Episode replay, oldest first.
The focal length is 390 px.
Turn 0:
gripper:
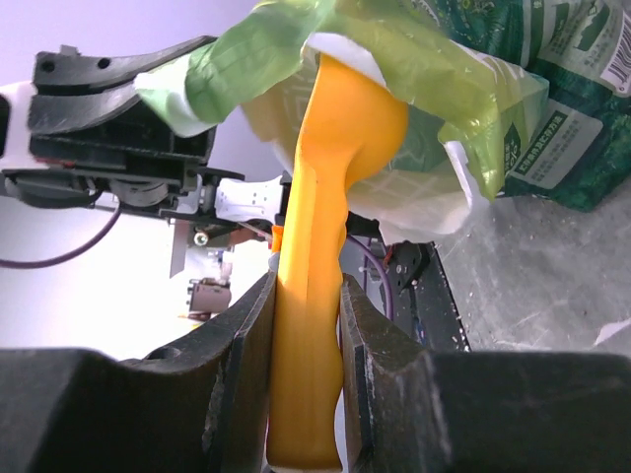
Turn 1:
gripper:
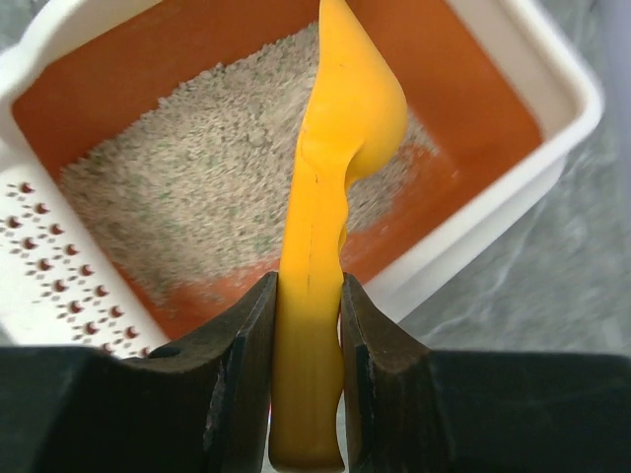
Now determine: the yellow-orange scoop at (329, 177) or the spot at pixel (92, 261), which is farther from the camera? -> The spot at pixel (92, 261) lies farther out.
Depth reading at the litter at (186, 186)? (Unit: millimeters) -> Maybe 331 mm.
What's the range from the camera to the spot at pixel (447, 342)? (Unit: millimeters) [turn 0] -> Estimated at 355 mm.
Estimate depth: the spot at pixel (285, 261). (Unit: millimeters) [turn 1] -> Approximately 133 mm.
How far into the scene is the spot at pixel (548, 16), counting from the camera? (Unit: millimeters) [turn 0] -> Somewhere near 183 mm.
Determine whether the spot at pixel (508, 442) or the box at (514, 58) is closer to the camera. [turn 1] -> Looks like the spot at pixel (508, 442).
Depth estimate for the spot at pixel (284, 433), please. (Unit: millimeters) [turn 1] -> Maybe 110 mm.
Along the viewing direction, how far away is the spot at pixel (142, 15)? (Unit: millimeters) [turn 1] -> 248 mm from the camera.
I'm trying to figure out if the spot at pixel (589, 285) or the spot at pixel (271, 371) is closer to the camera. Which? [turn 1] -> the spot at pixel (271, 371)
